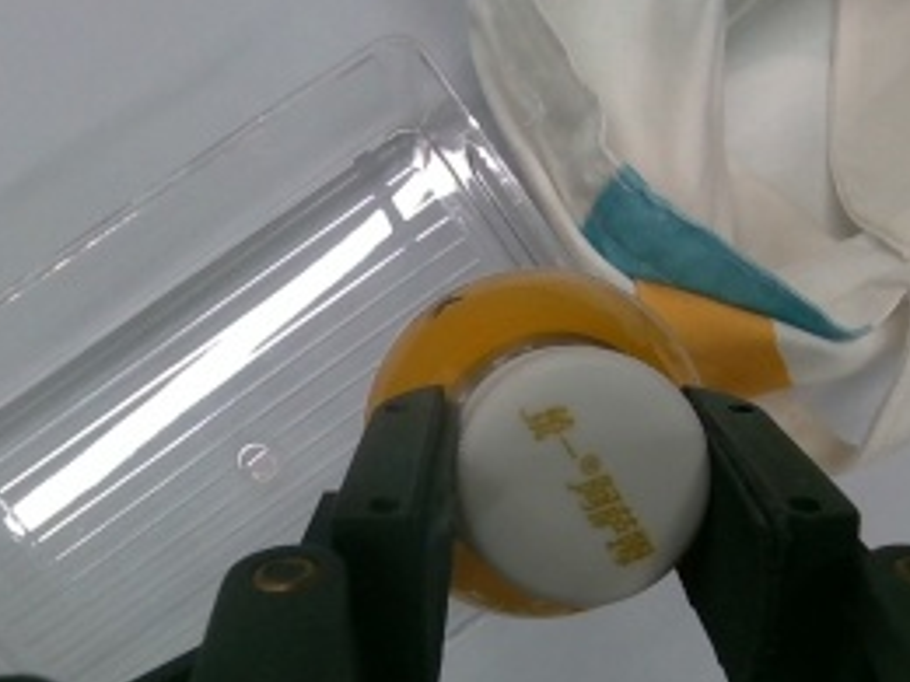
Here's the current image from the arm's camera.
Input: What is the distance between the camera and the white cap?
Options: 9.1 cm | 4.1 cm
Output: 9.1 cm
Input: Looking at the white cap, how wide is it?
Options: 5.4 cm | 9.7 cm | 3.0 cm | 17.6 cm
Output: 3.0 cm
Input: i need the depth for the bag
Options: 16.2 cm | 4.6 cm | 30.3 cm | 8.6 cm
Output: 30.3 cm
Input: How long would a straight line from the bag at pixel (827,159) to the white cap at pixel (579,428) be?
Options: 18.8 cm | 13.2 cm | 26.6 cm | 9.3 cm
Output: 26.6 cm
